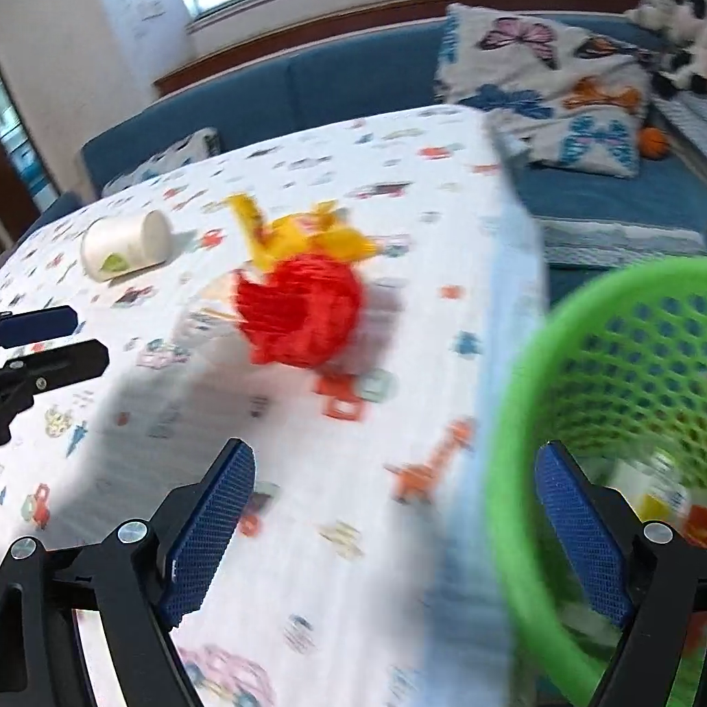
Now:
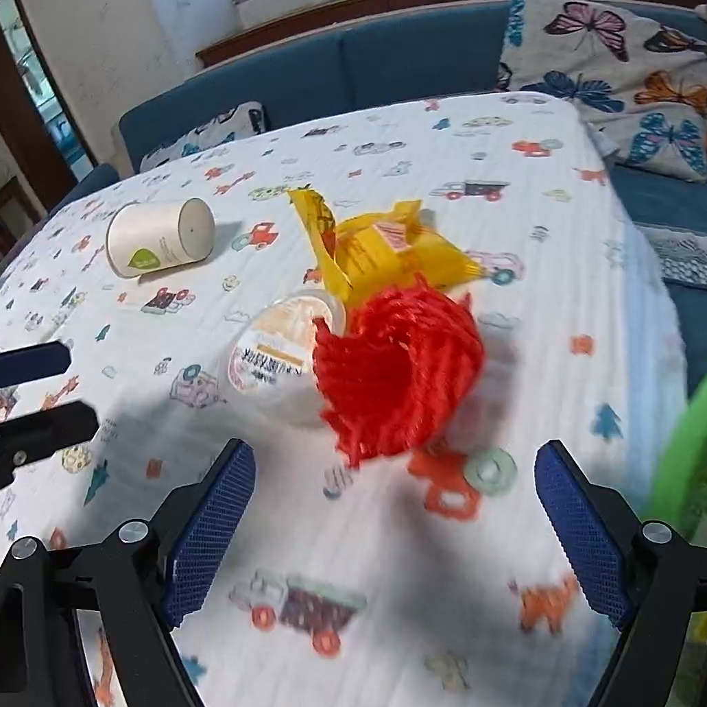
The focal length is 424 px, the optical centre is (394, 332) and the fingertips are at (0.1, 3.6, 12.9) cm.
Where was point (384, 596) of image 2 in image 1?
[292, 484]
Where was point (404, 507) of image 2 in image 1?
[307, 415]
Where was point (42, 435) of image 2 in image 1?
[60, 366]
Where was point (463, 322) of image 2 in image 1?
[346, 272]
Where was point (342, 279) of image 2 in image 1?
[267, 259]
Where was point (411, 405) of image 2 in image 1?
[303, 328]
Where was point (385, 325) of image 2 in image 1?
[290, 280]
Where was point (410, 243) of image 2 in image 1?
[322, 230]
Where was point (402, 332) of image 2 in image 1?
[302, 284]
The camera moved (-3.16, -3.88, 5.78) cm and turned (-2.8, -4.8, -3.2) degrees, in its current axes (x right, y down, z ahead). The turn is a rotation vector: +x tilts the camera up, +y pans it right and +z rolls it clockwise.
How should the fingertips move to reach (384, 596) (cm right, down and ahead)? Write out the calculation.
In image 1: (292, 484)
Lens distortion: too large to triangulate
Estimated depth ≈ 13.5 cm
Right of the camera ≈ -0.4 cm
Down from the camera ≈ 9.8 cm
Offset = (right, down, depth) − fingertips = (-0.4, 9.8, 13.5) − (0.1, 3.6, 12.9) = (-0.5, 6.2, 0.6) cm
If I closed now, would that point be between the fingertips? no
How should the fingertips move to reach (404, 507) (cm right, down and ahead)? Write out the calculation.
In image 1: (307, 415)
Lens distortion: small
Corrected for the turn = (307, 415) rotated by (2.8, 4.8, 3.2) degrees = (340, 389)
Shift in y = 389 − 507 = -118 px
Pixels from centre = 389 − 332 = 57 px
Depth = (focal length × move down − pixels from centre × move ahead) / shift = (424 × (-3.88) − 57 × 5.78) / (-118) = (-1645.12 − 329.46) / (-118) = -1974.58 / (-118) = 16.7 cm
Right of the camera ≈ 0.4 cm
Down from the camera ≈ 7.3 cm
Offset = (right, down, depth) − fingertips = (0.4, 7.3, 16.7) − (0.1, 3.6, 12.9) = (0.3, 3.7, 3.8) cm
If I closed now, would that point be between the fingertips? no
